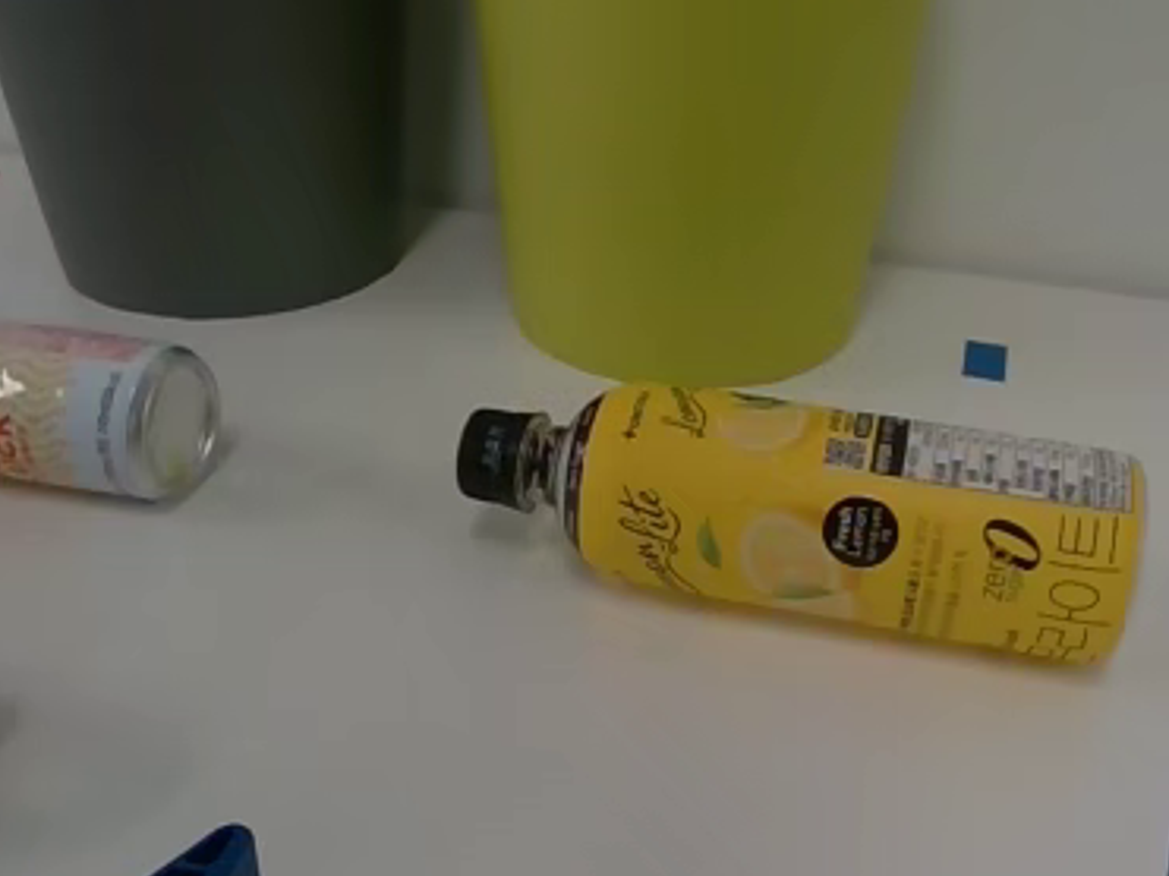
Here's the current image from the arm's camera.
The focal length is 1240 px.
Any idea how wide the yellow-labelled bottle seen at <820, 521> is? 6.1 cm
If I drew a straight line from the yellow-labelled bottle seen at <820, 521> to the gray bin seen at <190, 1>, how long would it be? 31.7 cm
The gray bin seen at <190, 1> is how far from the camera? 46.0 cm
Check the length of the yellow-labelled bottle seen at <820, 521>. 20.3 cm
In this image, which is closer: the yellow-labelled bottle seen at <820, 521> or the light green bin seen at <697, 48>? The yellow-labelled bottle
